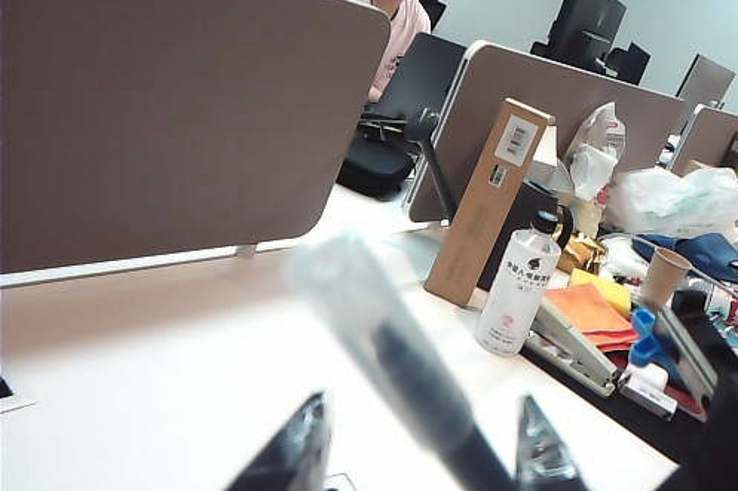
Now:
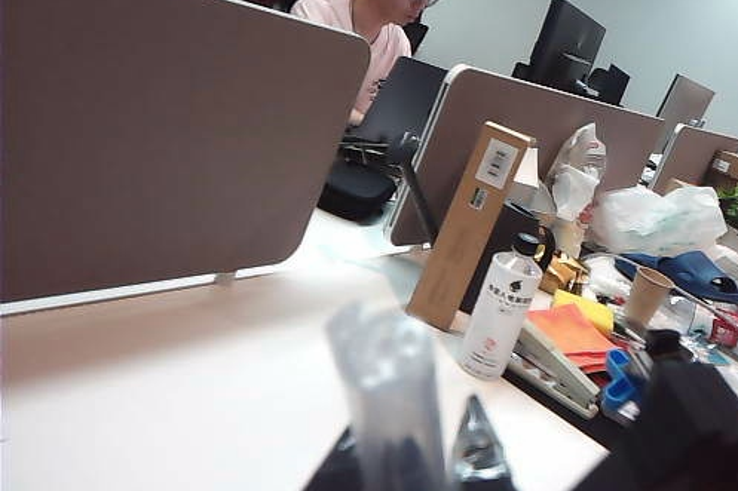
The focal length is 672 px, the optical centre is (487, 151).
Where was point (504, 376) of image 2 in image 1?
[521, 352]
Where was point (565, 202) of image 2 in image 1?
[583, 181]
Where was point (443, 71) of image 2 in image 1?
[462, 48]
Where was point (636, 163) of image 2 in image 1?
[654, 144]
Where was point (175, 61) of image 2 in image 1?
[197, 32]
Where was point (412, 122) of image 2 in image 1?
[431, 98]
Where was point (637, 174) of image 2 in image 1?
[655, 155]
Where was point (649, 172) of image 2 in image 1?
[667, 154]
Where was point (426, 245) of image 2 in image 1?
[445, 222]
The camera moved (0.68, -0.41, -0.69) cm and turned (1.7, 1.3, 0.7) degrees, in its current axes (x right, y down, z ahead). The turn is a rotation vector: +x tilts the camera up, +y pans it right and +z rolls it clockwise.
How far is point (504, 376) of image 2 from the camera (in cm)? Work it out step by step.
Match in image 1: (521, 352)
Lens distortion: small
With the camera's turn undone = (521, 352) rotated by (-1.7, -1.3, -0.7) degrees = (509, 373)
Disparity in x = 509 - 504 = 5 px, too small to triangulate
Estimated depth ≈ 88.8 cm
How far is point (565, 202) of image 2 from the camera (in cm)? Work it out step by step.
Match in image 1: (583, 181)
Lens distortion: small
With the camera's turn undone = (583, 181) rotated by (-1.7, -1.3, -0.7) degrees = (568, 200)
Disparity in x = 568 - 565 = 3 px, too small to triangulate
Estimated depth ≈ 137.6 cm
